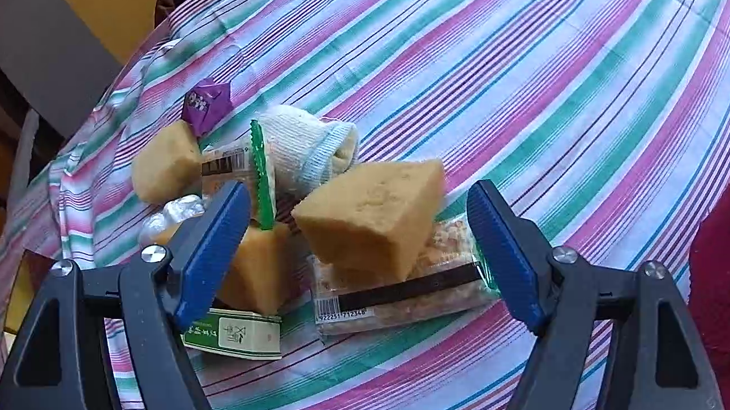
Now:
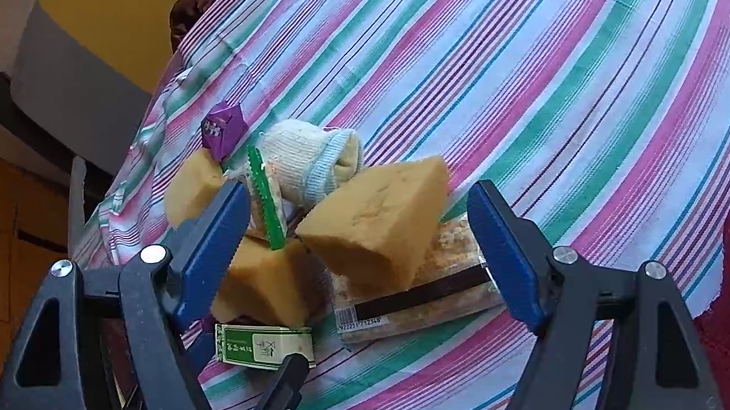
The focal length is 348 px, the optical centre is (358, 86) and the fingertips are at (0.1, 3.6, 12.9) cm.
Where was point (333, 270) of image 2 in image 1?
[321, 257]
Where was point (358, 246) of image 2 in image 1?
[366, 230]
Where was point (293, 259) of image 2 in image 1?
[278, 242]
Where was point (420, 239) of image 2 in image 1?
[419, 233]
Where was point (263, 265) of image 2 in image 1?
[251, 246]
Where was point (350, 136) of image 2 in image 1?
[350, 129]
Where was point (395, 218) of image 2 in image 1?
[404, 208]
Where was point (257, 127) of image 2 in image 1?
[243, 109]
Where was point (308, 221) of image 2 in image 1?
[306, 205]
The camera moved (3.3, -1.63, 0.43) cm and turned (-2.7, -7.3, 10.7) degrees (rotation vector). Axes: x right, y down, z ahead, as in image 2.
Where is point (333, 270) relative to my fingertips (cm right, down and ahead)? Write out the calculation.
Same point in image 1: (321, 257)
Lens distortion: significant, but it mostly cancels in the depth
With the camera's turn undone = (321, 257) rotated by (2.7, 7.3, -10.7) degrees = (396, 237)
Parallax in x = 396 - 333 = 63 px
Pixels from centre = 396 - 358 = 38 px
Depth = (focal length × move right - pixels from centre × move ahead) / parallax = (348 × 3.3 - 38 × 0.43) / 63 = (1148.4 - 16.34) / 63 = 1132.06 / 63 = 18.0 cm
Right of the camera ≈ -1.5 cm
Down from the camera ≈ 10.6 cm
Offset = (right, down, depth) - fingertips = (-1.5, 10.6, 18.0) - (0.1, 3.6, 12.9) = (-1.6, 7.0, 5.1) cm
Is that point where the fingertips would close? no
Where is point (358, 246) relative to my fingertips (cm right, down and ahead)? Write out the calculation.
Same point in image 1: (366, 230)
Lens distortion: small
With the camera's turn undone = (366, 230) rotated by (2.7, 7.3, -10.7) degrees = (435, 205)
Parallax in x = 435 - 358 = 77 px
Pixels from centre = 435 - 358 = 77 px
Depth = (focal length × move right - pixels from centre × move ahead) / parallax = (348 × 3.3 - 77 × 0.43) / 77 = (1148.4 - 33.11) / 77 = 1115.29 / 77 = 14.5 cm
Right of the camera ≈ 0.0 cm
Down from the camera ≈ 7.2 cm
Offset = (right, down, depth) - fingertips = (0.0, 7.2, 14.5) - (0.1, 3.6, 12.9) = (-0.1, 3.6, 1.6) cm
Is that point where the fingertips would close? no
